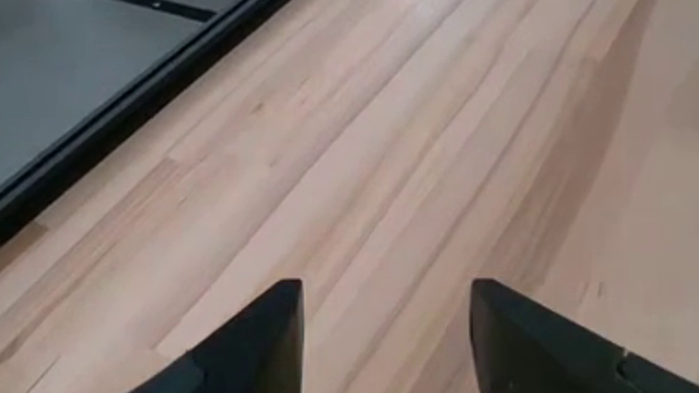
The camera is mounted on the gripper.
- nearer item, the spot at pixel <625, 178> vs the spot at pixel <121, 71>: spot at pixel <625, 178>
- nearer item, the spot at pixel <50, 62> vs the spot at pixel <184, 101>: spot at pixel <184, 101>
- nearer item, the spot at pixel <293, 69> vs the spot at pixel <308, 269>: spot at pixel <308, 269>
- distance camera to the spot at pixel <623, 132> (cm): 34.2
